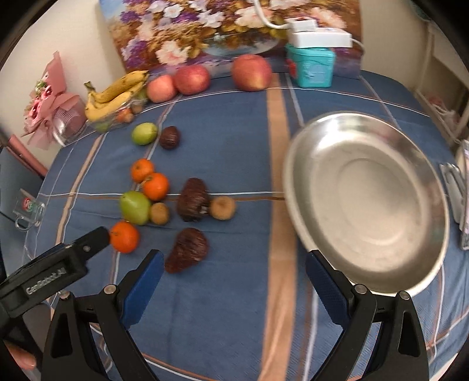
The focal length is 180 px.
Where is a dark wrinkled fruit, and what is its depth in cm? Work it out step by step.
Pixel: (188, 249)
Opposite edges: (173, 246), (203, 260)
Size in the image = √((203 - 173)² + (260 - 246)²) = 33 px
Real size ≈ 3.1 cm
Depth = focal length × real size / size in the image = 180 × 3.1 / 33 = 16.9 cm
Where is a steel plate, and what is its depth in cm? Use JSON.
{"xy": [296, 188], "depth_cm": 16.1}
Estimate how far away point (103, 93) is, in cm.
29.5
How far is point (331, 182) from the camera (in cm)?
17.9
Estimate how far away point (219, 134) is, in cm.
24.2
